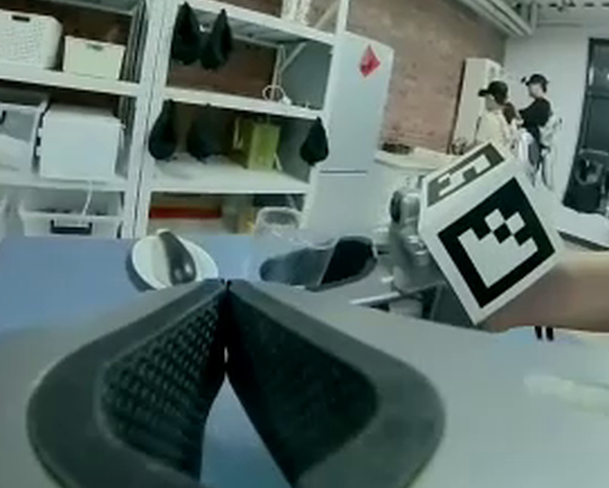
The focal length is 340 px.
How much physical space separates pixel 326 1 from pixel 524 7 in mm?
3309

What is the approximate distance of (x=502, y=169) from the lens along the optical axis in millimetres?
173

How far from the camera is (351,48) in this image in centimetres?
170.6

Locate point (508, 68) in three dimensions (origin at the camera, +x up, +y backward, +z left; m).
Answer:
(2.171, -4.167, -2.982)

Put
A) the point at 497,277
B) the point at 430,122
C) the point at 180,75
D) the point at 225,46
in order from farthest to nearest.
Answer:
1. the point at 430,122
2. the point at 180,75
3. the point at 225,46
4. the point at 497,277

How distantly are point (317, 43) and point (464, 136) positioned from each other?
2.646m

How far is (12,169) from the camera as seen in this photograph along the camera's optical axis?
3.178 ft

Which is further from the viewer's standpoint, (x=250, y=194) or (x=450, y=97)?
(x=450, y=97)

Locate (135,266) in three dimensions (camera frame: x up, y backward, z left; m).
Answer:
(-0.043, -0.464, 0.235)

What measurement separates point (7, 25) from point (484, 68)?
4.226 meters

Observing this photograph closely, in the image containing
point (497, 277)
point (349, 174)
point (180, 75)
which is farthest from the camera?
point (349, 174)

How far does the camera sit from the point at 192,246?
56.8cm

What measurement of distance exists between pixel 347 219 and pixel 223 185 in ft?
3.193

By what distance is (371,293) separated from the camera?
218mm

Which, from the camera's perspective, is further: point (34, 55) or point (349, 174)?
point (349, 174)

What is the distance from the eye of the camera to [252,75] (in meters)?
2.013

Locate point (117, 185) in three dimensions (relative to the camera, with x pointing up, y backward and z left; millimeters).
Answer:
(202, -1243, 749)

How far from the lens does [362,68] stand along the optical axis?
1.818m

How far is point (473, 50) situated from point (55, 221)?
447.8cm

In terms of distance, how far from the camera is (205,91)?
1.867m

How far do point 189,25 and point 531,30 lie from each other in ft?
14.790

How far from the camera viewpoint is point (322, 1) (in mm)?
2135

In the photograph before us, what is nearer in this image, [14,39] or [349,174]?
[14,39]
